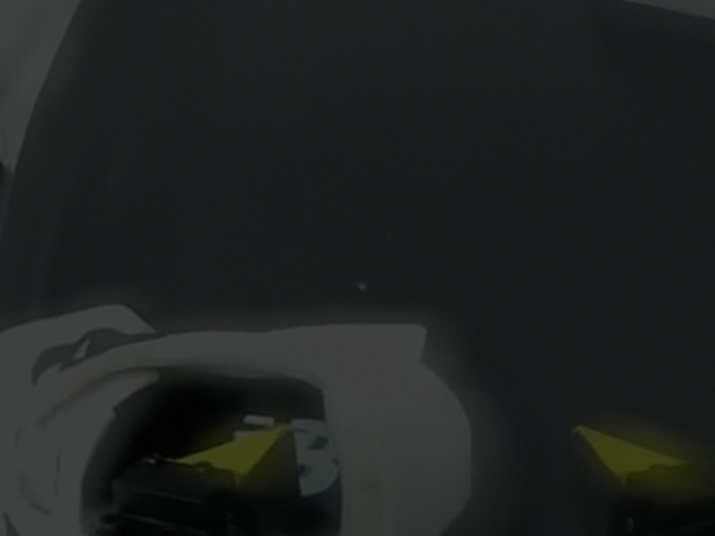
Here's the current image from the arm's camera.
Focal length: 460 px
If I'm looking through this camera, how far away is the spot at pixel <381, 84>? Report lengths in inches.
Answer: 8.9 inches
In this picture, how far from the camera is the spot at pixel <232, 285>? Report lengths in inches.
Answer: 8.6 inches
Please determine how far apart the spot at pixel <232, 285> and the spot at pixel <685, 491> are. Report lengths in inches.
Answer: 7.9 inches
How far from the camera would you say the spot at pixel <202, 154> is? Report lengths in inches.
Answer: 9.3 inches
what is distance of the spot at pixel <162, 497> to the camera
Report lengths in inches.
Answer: 2.9 inches
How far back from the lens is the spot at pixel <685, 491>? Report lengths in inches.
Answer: 2.3 inches
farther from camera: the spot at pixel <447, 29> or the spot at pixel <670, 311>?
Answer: the spot at pixel <447, 29>
